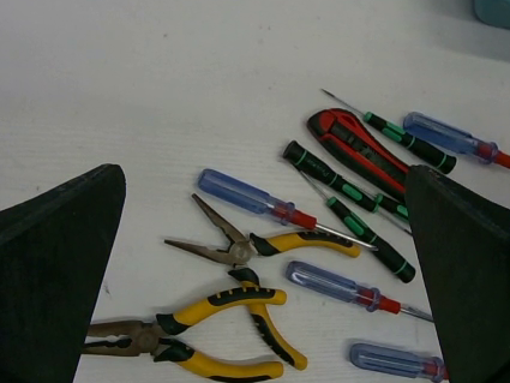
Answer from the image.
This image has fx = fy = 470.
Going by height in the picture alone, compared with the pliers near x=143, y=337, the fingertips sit higher.
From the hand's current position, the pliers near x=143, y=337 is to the left.
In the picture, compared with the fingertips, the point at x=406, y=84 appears higher.
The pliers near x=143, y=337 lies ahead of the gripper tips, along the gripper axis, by 9 millimetres.
